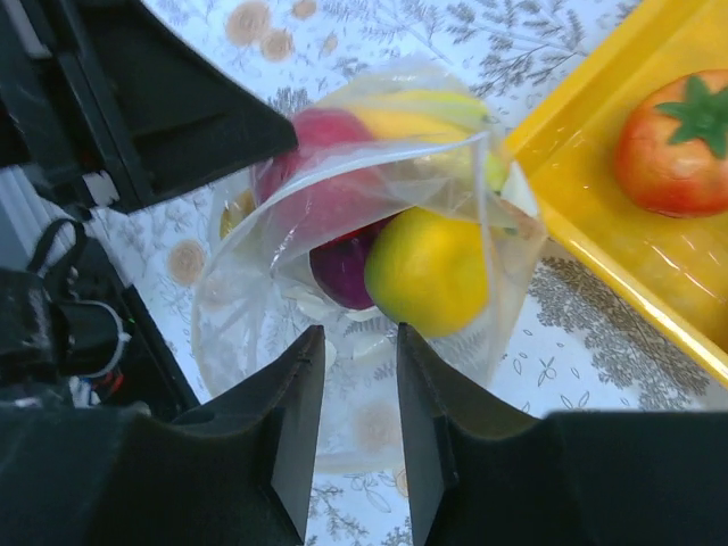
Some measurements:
1. Suppose the tomato at x=671, y=162 stays put and the red fruit at x=330, y=209 gets nudged toward it. Seen from the camera, does the red fruit at x=330, y=209 slide left or right?
Options: left | right
right
2. A hand sweeping in sideways from the right side of the frame would come level with which one first, the tomato at x=671, y=162 or the red fruit at x=330, y=209?
Options: the tomato | the red fruit
the tomato
